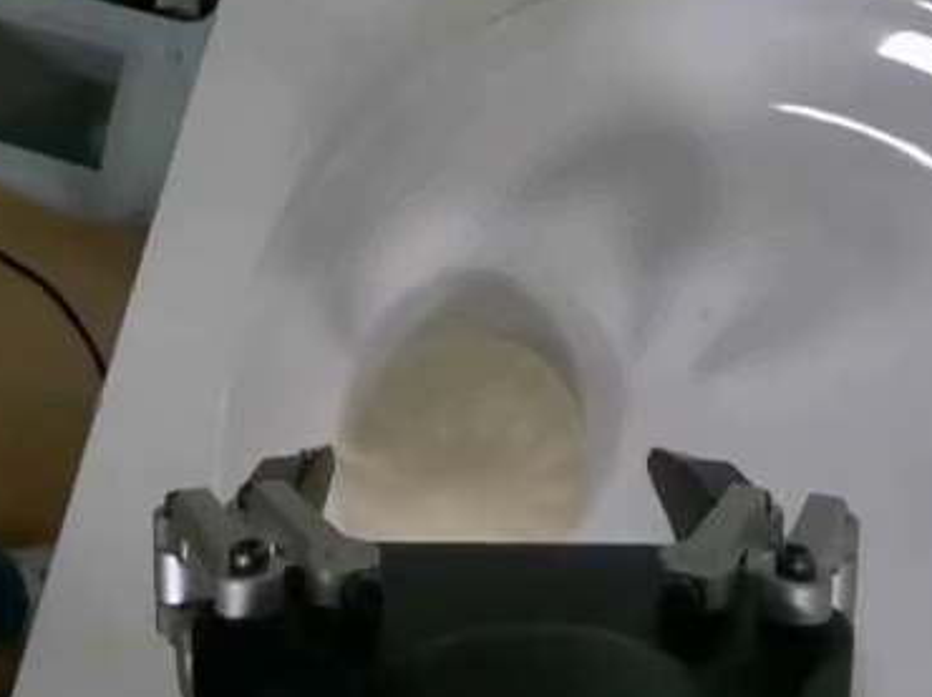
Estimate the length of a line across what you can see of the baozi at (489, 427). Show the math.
True size ~ 7.7 cm
Opposite edges: (338, 427), (588, 427)
Size in pixels = 588 - 338 = 250 px
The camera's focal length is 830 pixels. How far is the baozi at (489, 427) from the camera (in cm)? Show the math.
Distance = focal length * true size / size in pixels = 830 * 7.7 / 250 = 25.6 cm
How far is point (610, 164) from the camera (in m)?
0.27
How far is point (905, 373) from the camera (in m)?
0.26
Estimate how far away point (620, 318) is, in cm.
27.1
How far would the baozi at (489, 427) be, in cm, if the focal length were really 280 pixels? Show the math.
Distance = focal length * true size / size in pixels = 280 * 7.7 / 250 = 8.6 cm
